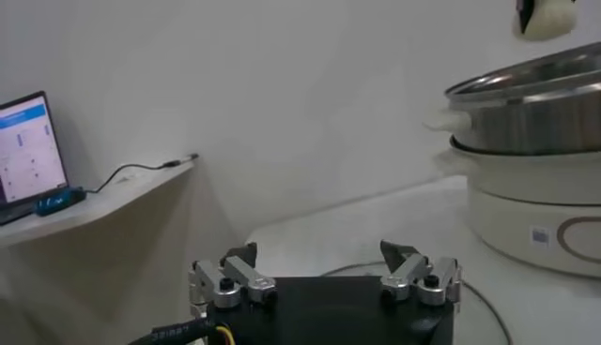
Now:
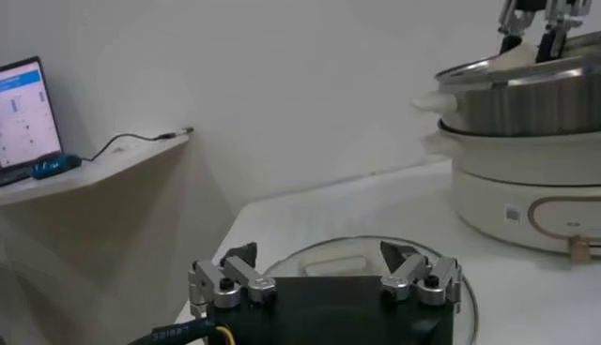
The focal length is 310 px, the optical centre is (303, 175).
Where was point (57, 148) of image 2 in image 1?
[62, 181]
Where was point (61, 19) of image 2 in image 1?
[66, 54]
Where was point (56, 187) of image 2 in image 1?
[60, 225]
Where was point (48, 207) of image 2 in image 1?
[53, 240]
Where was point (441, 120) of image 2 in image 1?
[454, 138]
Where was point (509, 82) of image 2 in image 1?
[525, 99]
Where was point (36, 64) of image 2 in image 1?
[41, 98]
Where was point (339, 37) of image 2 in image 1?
[341, 57]
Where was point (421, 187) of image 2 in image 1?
[434, 205]
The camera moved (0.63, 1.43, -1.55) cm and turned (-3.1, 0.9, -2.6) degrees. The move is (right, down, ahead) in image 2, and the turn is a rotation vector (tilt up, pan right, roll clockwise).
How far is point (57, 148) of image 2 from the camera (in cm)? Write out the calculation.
Match in image 1: (62, 181)
Lens distortion: small
With the camera's turn undone = (62, 181) rotated by (3.1, -0.9, 2.6) degrees = (54, 153)
Shift in y = 153 - 148 = 5 px, too small to triangulate
Estimated depth ≈ 73.4 cm
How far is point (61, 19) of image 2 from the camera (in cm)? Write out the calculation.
Match in image 1: (66, 54)
Lens distortion: small
With the camera's turn undone = (66, 54) rotated by (3.1, -0.9, 2.6) degrees = (59, 21)
Shift in x = 59 - 61 = -2 px, too small to triangulate
Estimated depth ≈ 72.2 cm
